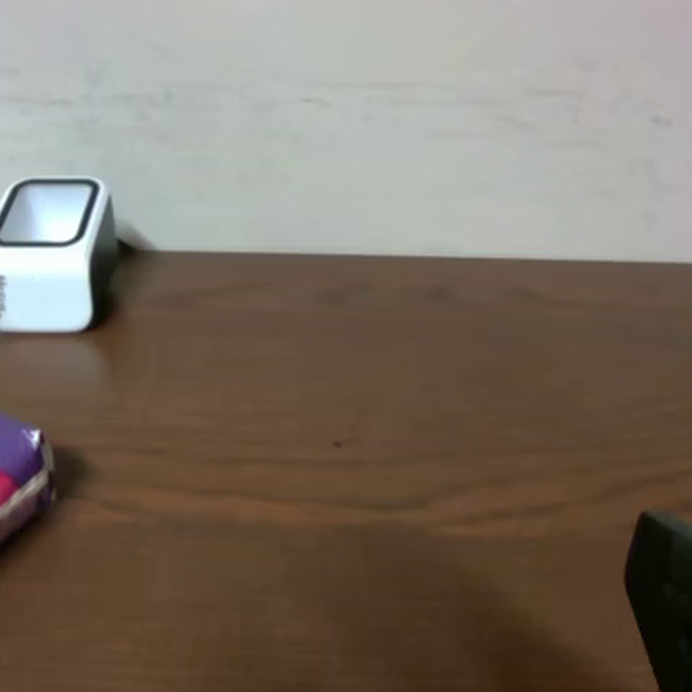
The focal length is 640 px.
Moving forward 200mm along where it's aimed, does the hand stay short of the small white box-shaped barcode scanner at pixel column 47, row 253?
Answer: Yes
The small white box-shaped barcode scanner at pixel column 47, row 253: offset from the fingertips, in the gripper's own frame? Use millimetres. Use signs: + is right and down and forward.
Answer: (-183, 57, 376)
